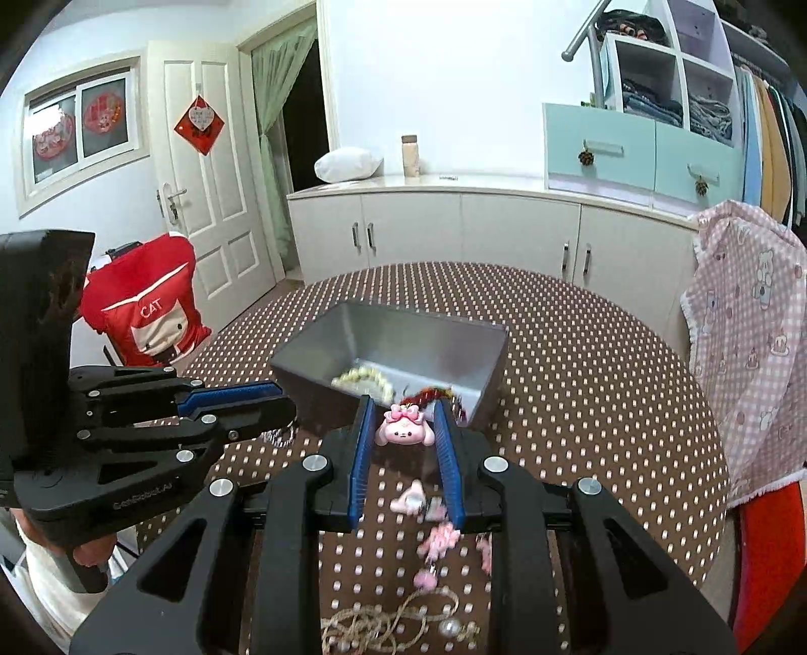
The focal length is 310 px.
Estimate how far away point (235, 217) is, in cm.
179.4
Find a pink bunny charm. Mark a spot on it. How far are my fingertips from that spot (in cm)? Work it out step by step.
Where the fingertips would meet: pixel (405, 414), depth ≈ 12.9 cm
Pink bunny charm: pixel (404, 426), depth ≈ 11.6 cm
Forward = object depth - fingertip depth = 11.6 - 12.9 = -1.3 cm
Right of the fingertips ≈ 0.0 cm
Down from the fingertips ≈ 0.1 cm
Total distance = √(forward² + right² + down²) = √((-1.3)² + 0.0² + 0.1²) = 1.3 cm
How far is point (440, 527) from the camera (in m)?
0.151
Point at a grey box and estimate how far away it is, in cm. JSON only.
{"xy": [418, 348], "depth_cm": 24.9}
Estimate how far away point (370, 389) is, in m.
0.255
